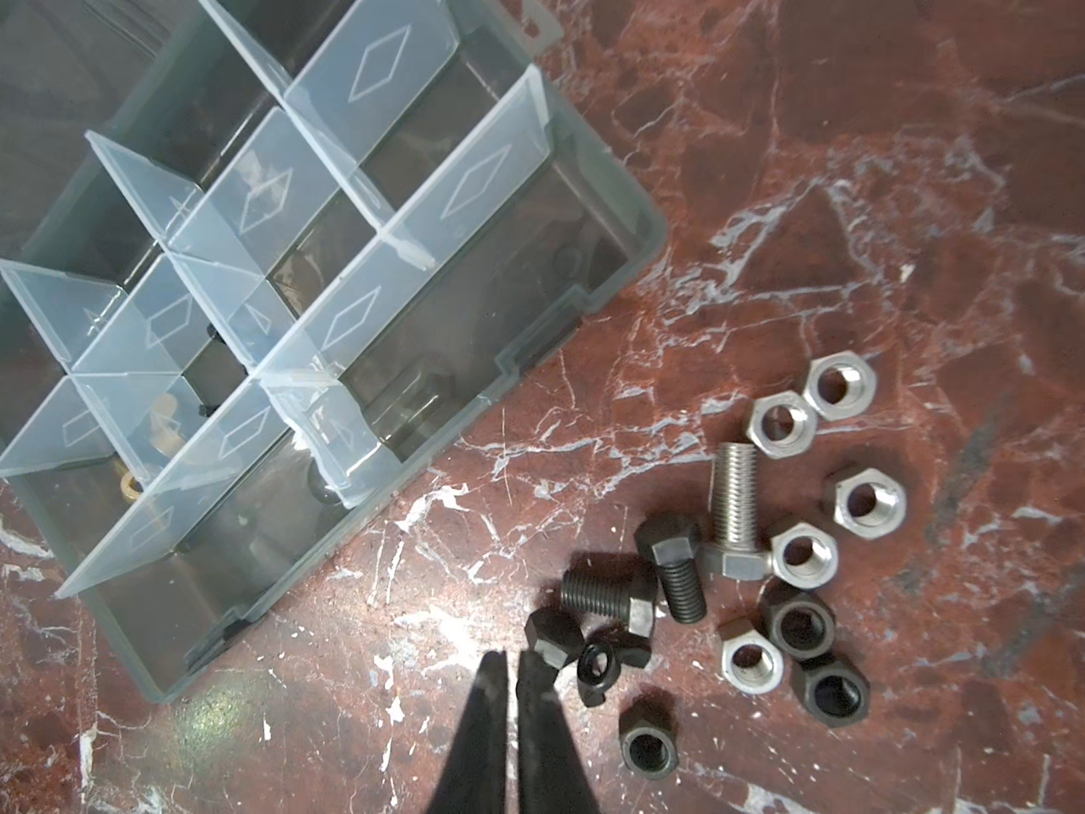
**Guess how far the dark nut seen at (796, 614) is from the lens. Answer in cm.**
19 cm

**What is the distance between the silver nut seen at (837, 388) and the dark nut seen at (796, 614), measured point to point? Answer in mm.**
89 mm

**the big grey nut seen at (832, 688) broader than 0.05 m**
No

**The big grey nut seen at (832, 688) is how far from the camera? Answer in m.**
0.19 m

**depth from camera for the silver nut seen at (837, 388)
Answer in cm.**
19 cm

